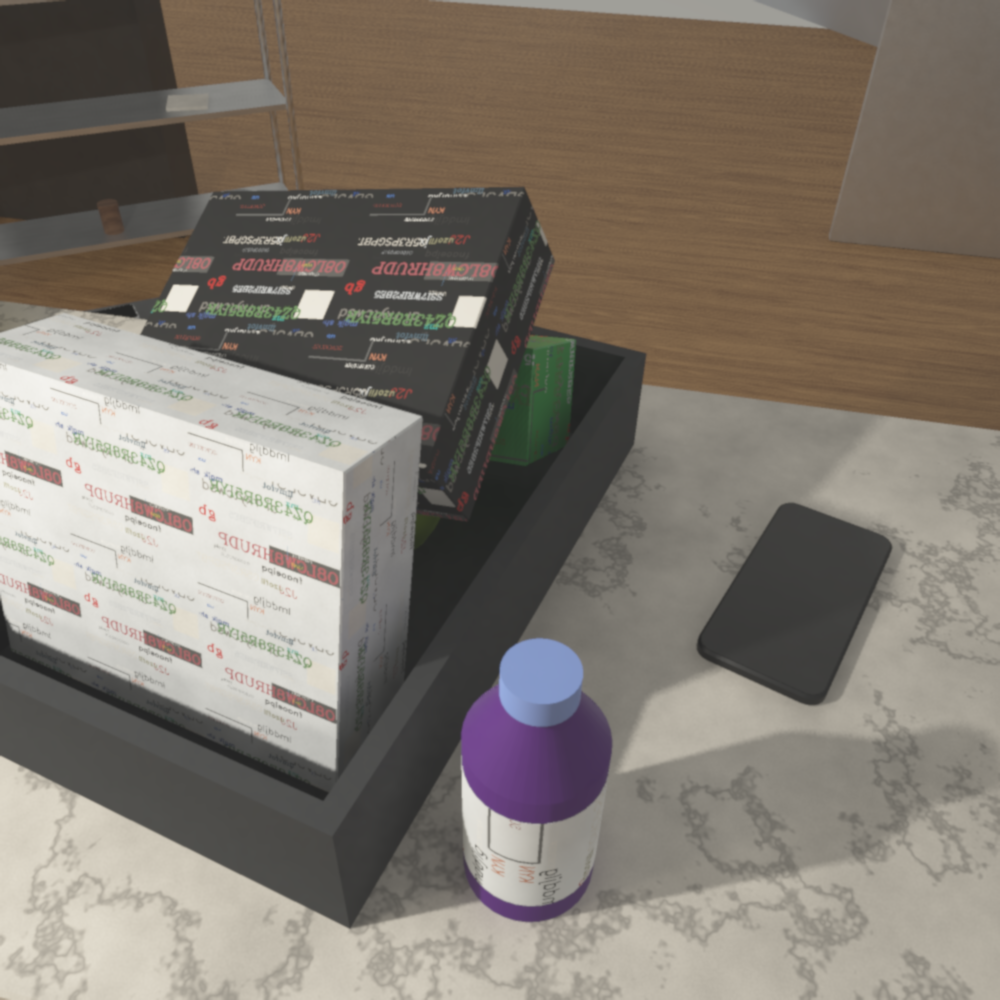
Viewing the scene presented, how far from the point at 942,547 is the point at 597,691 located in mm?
253

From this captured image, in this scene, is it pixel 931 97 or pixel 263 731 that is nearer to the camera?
pixel 263 731

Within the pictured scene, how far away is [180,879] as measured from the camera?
0.411 m

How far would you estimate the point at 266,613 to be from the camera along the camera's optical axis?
1.293 feet

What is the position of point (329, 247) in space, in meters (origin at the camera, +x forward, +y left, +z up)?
(0.509, 0.093, 0.138)

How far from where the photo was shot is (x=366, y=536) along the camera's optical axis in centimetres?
37.7

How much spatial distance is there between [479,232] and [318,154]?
2695mm

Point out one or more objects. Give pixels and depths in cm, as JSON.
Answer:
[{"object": "bottle", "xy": [533, 784], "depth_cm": 33.8}, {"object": "phone", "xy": [796, 603], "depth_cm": 53.3}]

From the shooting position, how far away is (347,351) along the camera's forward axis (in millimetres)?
470

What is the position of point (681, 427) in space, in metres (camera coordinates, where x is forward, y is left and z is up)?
(0.676, -0.132, 0.053)

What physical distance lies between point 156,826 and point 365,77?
141.85 inches

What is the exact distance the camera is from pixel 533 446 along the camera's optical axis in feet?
1.787

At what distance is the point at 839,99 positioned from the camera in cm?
343.8

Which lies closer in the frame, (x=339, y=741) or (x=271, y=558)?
(x=271, y=558)

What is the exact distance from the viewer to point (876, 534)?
22.80 inches

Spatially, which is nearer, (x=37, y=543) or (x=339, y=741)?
(x=339, y=741)

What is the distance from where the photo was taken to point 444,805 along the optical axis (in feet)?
1.446

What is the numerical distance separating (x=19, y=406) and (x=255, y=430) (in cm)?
11.9
